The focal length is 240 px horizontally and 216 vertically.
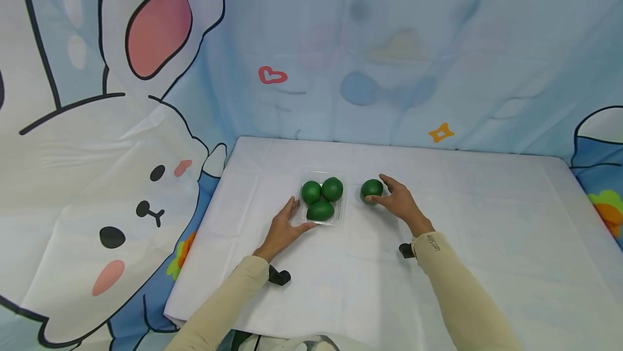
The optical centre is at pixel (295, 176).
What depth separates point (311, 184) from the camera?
0.655 m

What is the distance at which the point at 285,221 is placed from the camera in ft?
1.807

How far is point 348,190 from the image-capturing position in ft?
2.238

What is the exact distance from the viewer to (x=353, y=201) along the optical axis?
659 mm

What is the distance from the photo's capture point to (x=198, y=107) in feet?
1.820

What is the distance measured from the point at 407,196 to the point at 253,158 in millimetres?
474

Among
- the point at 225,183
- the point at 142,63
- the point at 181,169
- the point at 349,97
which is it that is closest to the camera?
the point at 142,63

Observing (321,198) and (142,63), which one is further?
(321,198)

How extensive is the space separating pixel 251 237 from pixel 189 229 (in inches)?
6.06

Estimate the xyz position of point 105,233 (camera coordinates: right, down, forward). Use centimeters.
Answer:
(-29.5, 9.9, 37.1)

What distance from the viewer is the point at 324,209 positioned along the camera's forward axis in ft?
2.050

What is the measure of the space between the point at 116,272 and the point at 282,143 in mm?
582

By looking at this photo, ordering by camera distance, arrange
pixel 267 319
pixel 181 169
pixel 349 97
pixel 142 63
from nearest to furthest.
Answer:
pixel 142 63 < pixel 267 319 < pixel 181 169 < pixel 349 97

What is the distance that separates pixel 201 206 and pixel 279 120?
36.4 cm

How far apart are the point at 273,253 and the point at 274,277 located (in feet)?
0.170

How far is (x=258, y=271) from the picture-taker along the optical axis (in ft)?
1.555

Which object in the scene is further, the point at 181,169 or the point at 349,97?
the point at 349,97

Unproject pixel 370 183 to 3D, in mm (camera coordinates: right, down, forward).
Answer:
(205, 25, 645)

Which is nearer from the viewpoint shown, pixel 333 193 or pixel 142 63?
pixel 142 63

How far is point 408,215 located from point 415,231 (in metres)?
0.046

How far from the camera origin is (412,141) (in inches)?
29.52

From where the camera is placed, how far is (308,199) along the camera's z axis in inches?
25.25

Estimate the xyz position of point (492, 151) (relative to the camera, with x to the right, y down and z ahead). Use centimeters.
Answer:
(62.1, -8.3, 75.2)
